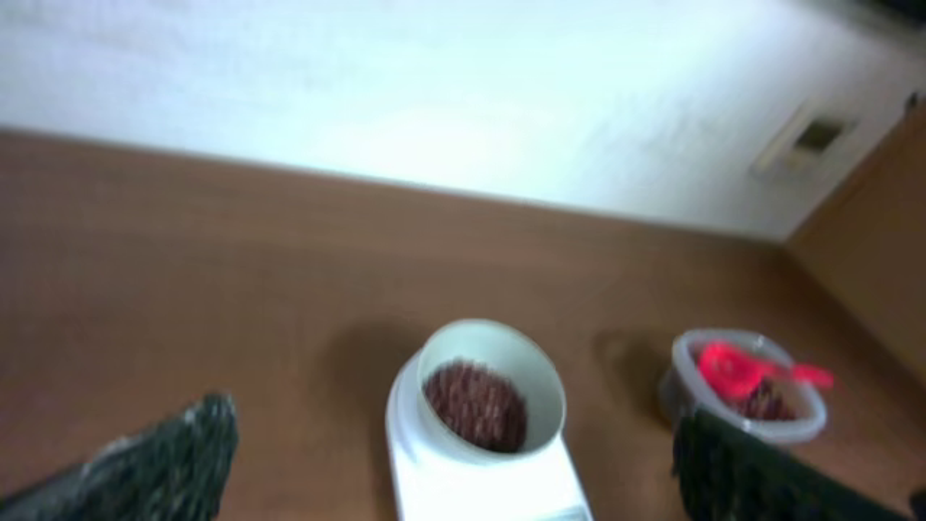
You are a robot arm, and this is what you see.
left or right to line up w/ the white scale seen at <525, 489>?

right

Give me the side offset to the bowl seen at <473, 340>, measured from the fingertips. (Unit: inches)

0.3 right

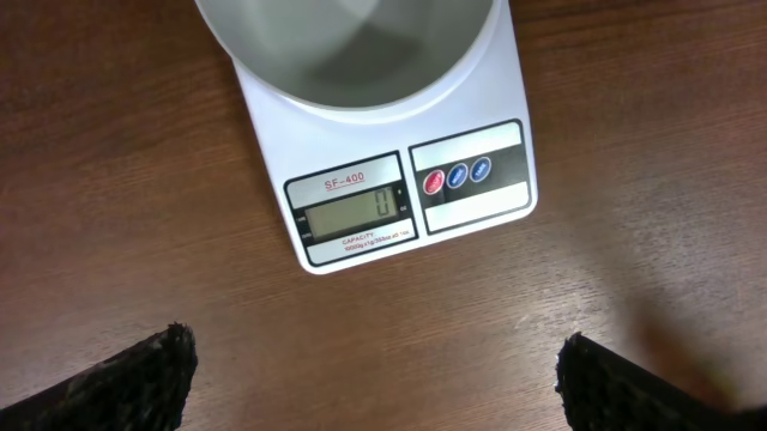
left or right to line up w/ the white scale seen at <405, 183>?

right

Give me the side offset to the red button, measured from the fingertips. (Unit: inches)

1.2 right

